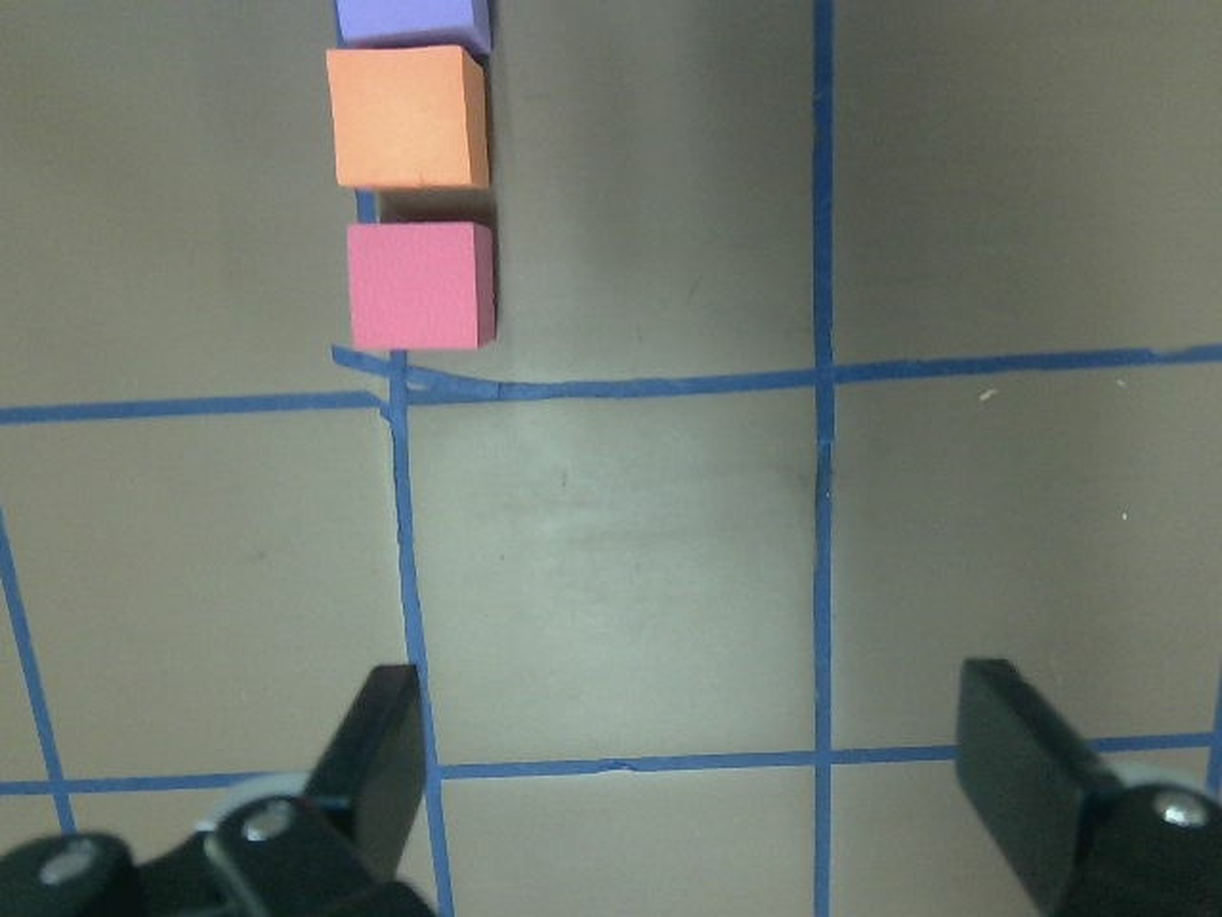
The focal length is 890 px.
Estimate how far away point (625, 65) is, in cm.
44.6
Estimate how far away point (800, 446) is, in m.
0.50
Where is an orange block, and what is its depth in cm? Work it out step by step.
Pixel: (409, 115)
Edge pixels: (335, 122), (486, 116)
Apparent span = √((486 − 335)² + (122 − 116)²) = 151 px
Real span ≈ 6.9 cm
Distance = focal length × real span ÷ apparent span = 890 × 6.9 ÷ 151 = 40.7 cm
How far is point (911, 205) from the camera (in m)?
0.46
